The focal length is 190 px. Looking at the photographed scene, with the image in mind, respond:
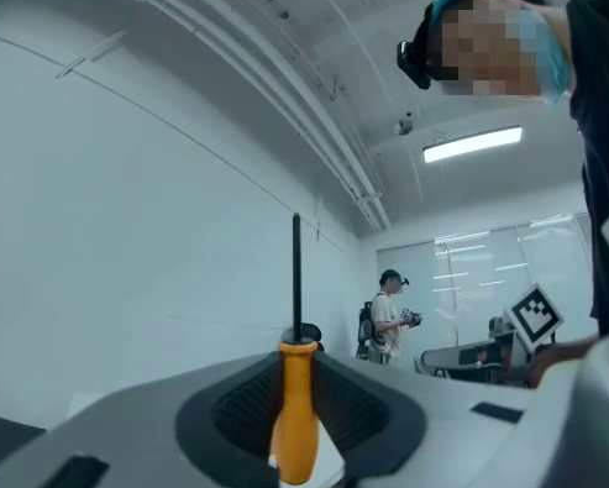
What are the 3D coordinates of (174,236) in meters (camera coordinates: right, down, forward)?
(-0.682, -0.050, 0.862)

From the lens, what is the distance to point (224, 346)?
93.3 cm

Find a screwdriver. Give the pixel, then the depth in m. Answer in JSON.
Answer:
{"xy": [295, 420], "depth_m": 0.085}

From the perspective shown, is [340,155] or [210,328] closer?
[210,328]

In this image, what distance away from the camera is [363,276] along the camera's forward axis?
114.59 inches

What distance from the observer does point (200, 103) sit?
1.13 meters

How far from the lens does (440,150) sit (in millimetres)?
1666

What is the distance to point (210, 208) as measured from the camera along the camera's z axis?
1.07m

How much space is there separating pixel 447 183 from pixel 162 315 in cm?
387.9

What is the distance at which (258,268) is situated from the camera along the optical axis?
1.29 metres

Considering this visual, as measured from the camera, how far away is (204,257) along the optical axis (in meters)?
0.98

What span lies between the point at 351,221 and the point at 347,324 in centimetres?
166.9

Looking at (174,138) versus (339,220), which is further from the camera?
(339,220)

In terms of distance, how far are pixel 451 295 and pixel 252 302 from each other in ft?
8.30

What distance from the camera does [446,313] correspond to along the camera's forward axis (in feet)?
6.70

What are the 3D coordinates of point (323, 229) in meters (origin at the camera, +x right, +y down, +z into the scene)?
(0.219, -0.177, 2.204)

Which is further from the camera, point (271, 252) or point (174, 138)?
point (271, 252)

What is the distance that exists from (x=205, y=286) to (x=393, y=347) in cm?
168.9
